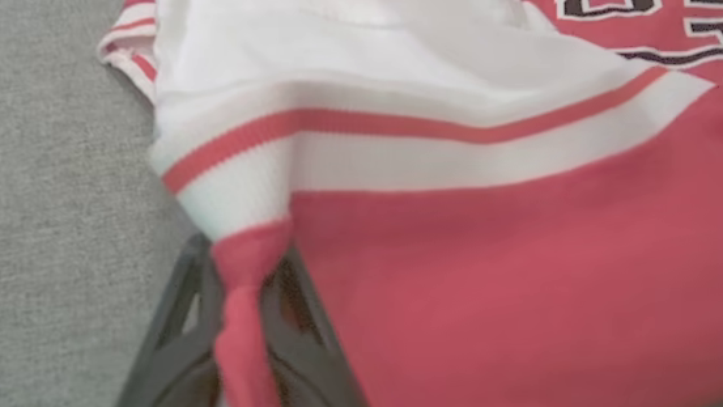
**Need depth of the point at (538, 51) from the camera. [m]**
Around 0.169 m

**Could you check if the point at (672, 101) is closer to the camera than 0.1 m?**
No

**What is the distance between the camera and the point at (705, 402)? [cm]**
Around 13.4 cm

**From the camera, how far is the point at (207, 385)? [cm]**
Around 7.3 cm

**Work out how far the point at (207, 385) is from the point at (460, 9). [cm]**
Around 14.0 cm

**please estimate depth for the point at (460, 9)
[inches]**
Around 7.2 in

